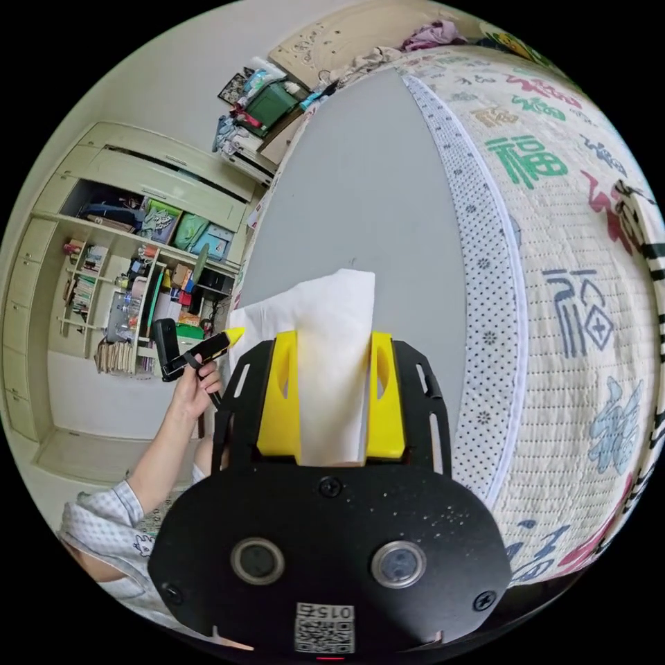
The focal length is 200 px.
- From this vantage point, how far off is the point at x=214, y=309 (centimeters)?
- 225.4 cm from the camera.
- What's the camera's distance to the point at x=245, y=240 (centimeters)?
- It's 207.2 cm away.
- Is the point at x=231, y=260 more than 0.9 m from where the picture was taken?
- Yes.
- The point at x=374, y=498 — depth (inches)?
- Estimated at 1.6 in.
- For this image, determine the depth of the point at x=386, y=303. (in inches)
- It's roughly 7.5 in from the lens.
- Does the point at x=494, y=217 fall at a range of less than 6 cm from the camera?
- No.
